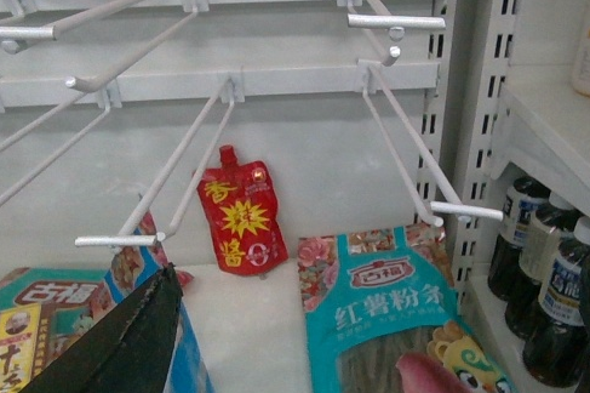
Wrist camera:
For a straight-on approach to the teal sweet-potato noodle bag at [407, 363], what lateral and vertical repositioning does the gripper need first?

0.063 m to the right; 0.321 m down

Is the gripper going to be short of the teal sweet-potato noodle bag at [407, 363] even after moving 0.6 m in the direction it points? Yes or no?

no

